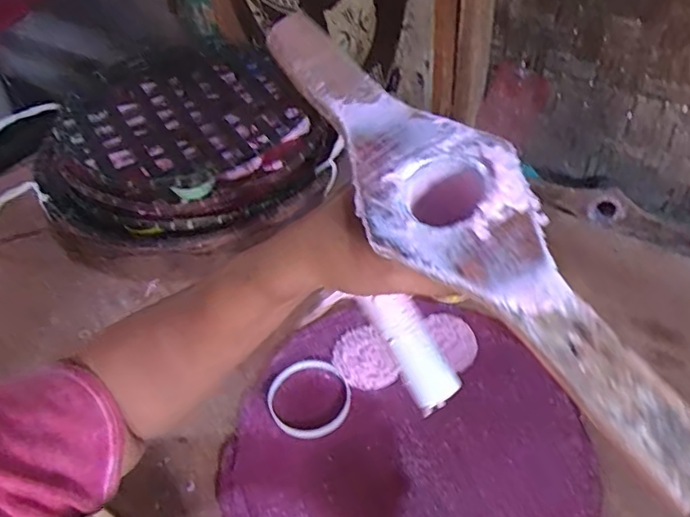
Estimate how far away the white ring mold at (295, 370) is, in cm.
62.9
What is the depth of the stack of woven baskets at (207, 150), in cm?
82.4
